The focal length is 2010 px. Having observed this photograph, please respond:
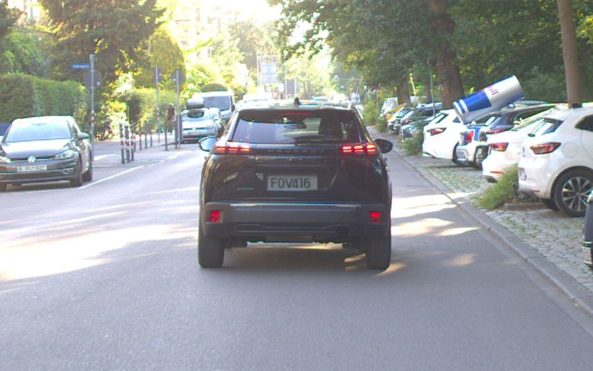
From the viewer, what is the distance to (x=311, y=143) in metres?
17.3

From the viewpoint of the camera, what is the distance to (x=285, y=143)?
17406mm

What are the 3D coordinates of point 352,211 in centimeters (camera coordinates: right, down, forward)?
(48, 23, 1733)

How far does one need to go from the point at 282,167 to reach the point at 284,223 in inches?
19.9

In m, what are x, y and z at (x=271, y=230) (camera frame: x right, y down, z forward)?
(-0.22, 0.39, 17.32)

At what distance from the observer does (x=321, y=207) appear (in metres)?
17.3

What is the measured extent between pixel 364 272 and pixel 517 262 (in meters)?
2.00

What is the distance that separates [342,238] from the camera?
18236 millimetres

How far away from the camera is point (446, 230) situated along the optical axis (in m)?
23.8

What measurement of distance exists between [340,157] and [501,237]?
534cm

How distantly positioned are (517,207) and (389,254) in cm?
1067

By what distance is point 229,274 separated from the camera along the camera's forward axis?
17.0 meters

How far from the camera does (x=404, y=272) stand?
1761 centimetres

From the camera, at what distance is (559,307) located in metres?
14.7

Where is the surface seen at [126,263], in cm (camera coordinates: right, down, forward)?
(-152, 69, 1795)

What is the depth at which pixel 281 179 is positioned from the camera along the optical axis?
1707cm
